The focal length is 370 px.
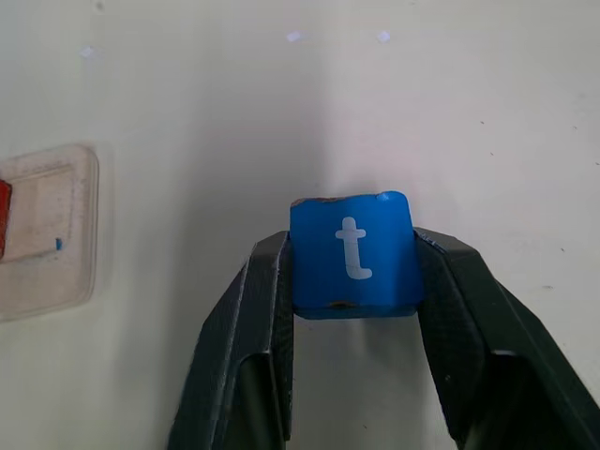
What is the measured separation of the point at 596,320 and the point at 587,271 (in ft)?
0.045

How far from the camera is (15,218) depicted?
132mm

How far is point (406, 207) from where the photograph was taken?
97 millimetres

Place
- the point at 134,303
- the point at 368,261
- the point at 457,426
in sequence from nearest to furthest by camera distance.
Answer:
the point at 457,426
the point at 368,261
the point at 134,303

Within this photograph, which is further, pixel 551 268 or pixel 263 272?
pixel 551 268

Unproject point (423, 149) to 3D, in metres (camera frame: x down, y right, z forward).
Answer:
(-0.026, 0.044, 0.127)

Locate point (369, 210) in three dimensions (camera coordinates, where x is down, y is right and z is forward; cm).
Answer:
(-0.4, 2.0, 9.7)

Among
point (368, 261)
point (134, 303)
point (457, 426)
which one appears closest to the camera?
point (457, 426)

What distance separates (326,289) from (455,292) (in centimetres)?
3.1

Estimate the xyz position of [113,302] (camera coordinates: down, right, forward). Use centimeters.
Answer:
(2.5, -5.8, 11.8)

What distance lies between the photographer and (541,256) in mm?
108

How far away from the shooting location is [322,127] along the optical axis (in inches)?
5.31

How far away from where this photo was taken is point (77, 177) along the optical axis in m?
0.137

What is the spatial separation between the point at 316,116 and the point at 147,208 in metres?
0.069

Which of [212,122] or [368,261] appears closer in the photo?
[368,261]

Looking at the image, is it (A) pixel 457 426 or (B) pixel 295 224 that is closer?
(A) pixel 457 426

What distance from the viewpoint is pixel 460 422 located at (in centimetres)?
6.7

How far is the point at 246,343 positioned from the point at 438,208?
0.266 ft

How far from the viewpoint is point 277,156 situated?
13.3 cm

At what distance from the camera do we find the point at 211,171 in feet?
0.438

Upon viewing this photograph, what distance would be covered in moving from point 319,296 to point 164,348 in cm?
5.4

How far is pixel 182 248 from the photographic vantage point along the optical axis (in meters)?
0.124

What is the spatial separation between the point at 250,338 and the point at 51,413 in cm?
8.6
